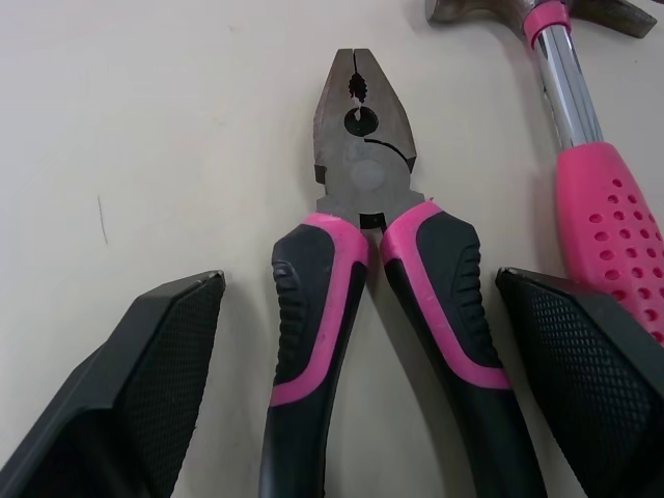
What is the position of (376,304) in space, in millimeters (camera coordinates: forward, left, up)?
(101, -13, -14)

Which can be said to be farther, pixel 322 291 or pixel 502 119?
pixel 502 119

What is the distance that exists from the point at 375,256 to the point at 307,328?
0.035 metres

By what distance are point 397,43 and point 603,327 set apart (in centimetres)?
10.6

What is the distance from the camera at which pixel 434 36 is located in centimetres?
13.1

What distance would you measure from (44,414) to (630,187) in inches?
4.77

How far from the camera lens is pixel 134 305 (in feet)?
0.236

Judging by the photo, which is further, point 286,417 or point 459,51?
point 459,51

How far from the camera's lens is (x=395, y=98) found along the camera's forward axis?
103mm

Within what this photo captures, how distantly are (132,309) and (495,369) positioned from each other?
67 mm

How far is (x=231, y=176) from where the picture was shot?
114 mm

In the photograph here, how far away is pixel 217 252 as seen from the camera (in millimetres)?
106

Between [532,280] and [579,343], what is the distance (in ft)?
0.060

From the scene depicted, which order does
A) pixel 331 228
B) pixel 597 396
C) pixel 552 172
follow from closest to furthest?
pixel 597 396
pixel 331 228
pixel 552 172

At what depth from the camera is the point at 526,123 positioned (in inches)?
4.67

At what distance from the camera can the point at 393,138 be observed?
99mm

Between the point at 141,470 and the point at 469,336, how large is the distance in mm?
60

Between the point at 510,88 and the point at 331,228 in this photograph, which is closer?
the point at 331,228

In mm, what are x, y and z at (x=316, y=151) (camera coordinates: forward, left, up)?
(99, 2, 24)

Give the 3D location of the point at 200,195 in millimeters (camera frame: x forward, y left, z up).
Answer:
(112, 34, 15)

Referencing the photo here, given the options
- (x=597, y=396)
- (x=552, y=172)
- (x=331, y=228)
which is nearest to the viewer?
(x=597, y=396)

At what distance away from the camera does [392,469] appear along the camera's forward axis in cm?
8.7

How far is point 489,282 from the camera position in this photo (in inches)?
4.03
